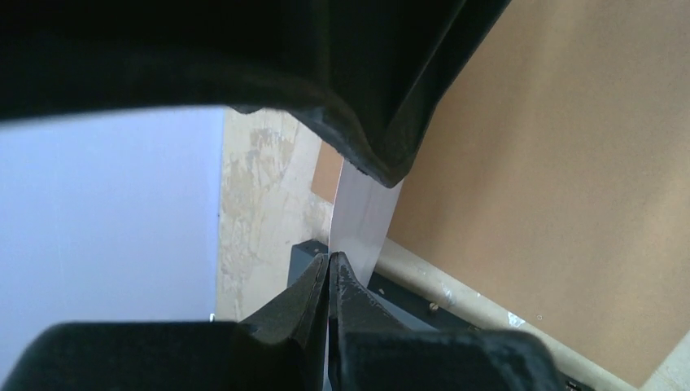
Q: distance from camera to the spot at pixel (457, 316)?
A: 39 centimetres, roughly.
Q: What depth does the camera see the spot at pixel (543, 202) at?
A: Somewhere near 32 centimetres.
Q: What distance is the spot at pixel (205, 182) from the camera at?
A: I'd estimate 65 centimetres.
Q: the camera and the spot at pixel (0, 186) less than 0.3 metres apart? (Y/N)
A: N
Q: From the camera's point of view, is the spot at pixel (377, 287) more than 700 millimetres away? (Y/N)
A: N
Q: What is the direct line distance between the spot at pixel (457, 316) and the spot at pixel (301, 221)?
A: It comes to 25 centimetres.
